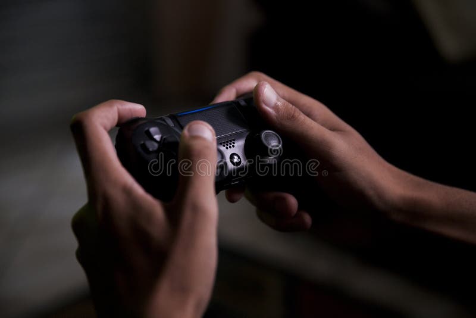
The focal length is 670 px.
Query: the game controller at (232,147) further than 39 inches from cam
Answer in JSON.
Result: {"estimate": false}
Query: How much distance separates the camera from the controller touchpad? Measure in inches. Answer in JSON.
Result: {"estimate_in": 19.3}
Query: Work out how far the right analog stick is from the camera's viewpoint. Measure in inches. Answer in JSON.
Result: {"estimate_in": 19.0}
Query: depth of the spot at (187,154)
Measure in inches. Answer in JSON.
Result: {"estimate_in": 16.5}
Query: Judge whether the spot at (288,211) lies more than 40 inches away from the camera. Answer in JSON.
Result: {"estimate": false}
